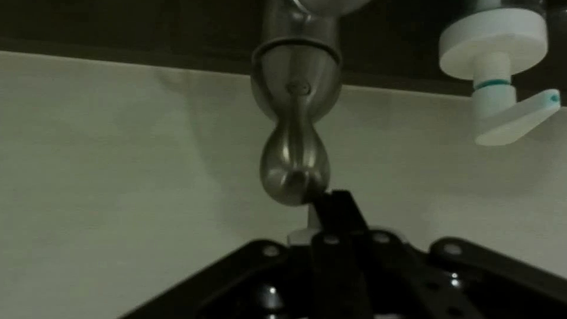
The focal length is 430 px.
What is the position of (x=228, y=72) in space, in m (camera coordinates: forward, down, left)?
(0.349, -0.069, 0.044)

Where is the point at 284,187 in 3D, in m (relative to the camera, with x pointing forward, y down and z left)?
(0.182, 0.012, 0.000)

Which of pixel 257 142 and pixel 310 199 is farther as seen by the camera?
pixel 257 142

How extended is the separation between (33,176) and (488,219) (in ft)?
1.182

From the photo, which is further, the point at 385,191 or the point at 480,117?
the point at 385,191

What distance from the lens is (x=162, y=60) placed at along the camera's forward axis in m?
0.337

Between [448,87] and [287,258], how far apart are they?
27.1 cm

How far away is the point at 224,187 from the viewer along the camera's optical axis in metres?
0.343

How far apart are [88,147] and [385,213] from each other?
240 millimetres

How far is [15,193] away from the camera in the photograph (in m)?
0.323

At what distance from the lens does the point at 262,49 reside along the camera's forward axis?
0.766 ft

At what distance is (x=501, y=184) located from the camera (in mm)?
359

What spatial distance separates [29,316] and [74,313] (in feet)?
0.109

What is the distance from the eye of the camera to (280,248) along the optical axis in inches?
4.80

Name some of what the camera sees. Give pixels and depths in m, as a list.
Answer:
- wall (48, 201): 0.325 m
- lever (295, 164): 0.181 m

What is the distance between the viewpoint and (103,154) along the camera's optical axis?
1.099 feet

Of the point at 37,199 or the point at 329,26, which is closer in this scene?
the point at 329,26

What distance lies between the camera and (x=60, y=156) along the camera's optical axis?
0.331 meters
